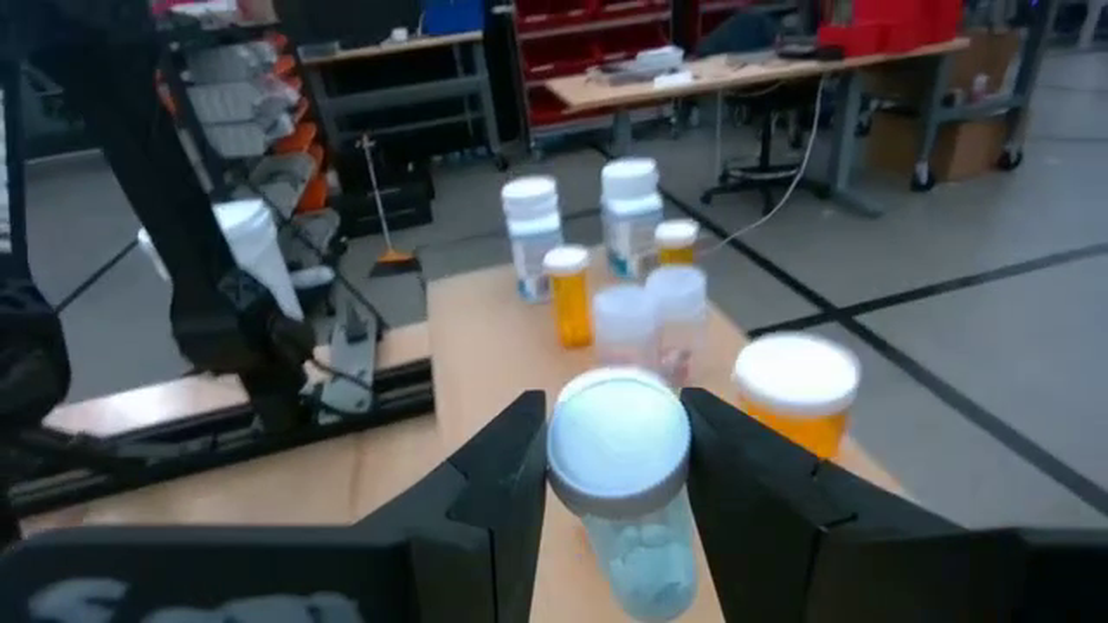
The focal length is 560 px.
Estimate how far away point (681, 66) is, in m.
2.513
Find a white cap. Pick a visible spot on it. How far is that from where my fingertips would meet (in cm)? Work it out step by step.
Where the fingertips would meet: pixel (610, 410), depth: about 10.9 cm
White cap: pixel (798, 372), depth: about 21.4 cm
Ahead = object depth - fingertip depth = 21.4 - 10.9 = 10.5 cm
Right of the fingertips: about 8.2 cm
Down from the fingertips: about 0.4 cm
Straight-line distance = sqrt(ahead^2 + right^2 + down^2) = sqrt(10.5^2 + 8.2^2 + 0.4^2) = 13.3 cm
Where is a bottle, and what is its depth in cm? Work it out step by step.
Location: (528, 192)
Edges: (527, 176), (544, 300)
Size in pixels = sqrt((544 - 527)^2 + (300 - 176)^2) = 125 px
Real size: about 9.0 cm
Depth = focal length * real size / size in pixels = 560 * 9.0 / 125 = 40.3 cm
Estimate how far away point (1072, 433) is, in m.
1.461
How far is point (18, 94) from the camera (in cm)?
31.4
